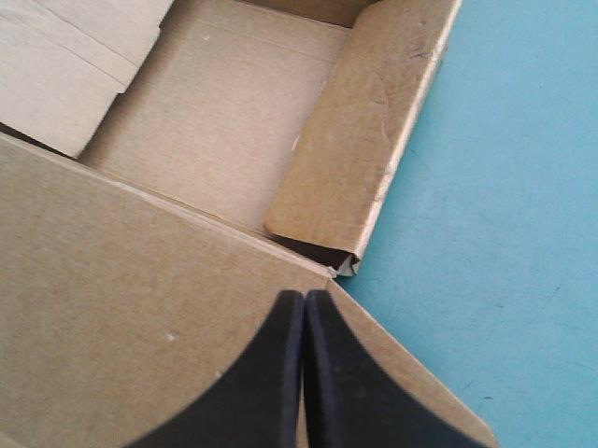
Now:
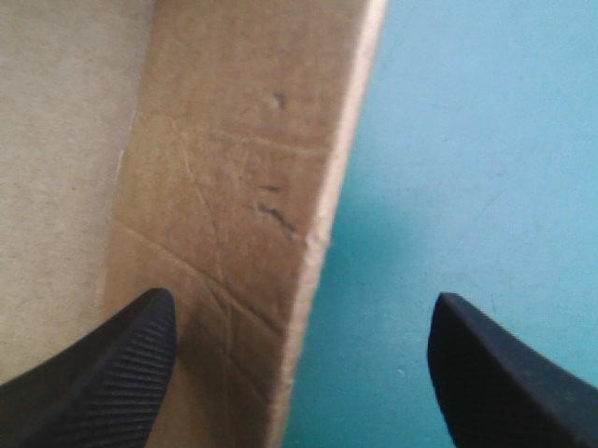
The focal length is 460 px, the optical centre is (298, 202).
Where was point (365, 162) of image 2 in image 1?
[450, 121]
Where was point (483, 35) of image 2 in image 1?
[524, 66]
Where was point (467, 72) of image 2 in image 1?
[514, 83]
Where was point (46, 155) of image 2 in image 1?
[273, 95]
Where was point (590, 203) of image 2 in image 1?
[585, 159]
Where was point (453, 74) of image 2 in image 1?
[505, 83]
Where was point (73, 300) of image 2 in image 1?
[267, 170]
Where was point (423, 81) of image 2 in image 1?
[488, 85]
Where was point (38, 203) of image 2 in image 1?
[263, 118]
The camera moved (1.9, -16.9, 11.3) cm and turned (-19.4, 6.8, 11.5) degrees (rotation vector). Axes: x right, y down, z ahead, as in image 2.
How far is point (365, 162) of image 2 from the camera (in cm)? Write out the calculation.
Match in image 1: (450, 121)
Lens distortion: small
With the camera's turn undone = (450, 121) rotated by (19.4, -6.8, -11.5) degrees = (370, -79)
Parallax in y = -79 - 162 = -241 px
Pixels from centre = -79 - 202 = -281 px
Depth = (focal length × move down - pixels from centre × move ahead) / parallax = (460 × (-16.9) - (-281) × 11.3) / (-241) = (-7774 - (-3175.3)) / (-241) = -4598.7 / (-241) = 19.1 cm
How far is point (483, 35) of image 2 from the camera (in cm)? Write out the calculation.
Match in image 1: (524, 66)
Lens distortion: small
With the camera's turn undone = (524, 66) rotated by (19.4, -6.8, -11.5) degrees = (444, -164)
Parallax in y = -164 - 35 = -199 px
Pixels from centre = -164 - 202 = -366 px
Depth = (focal length × move down - pixels from centre × move ahead) / parallax = (460 × (-16.9) - (-366) × 11.3) / (-199) = (-7774 - (-4135.8)) / (-199) = -3638.2 / (-199) = 18.3 cm
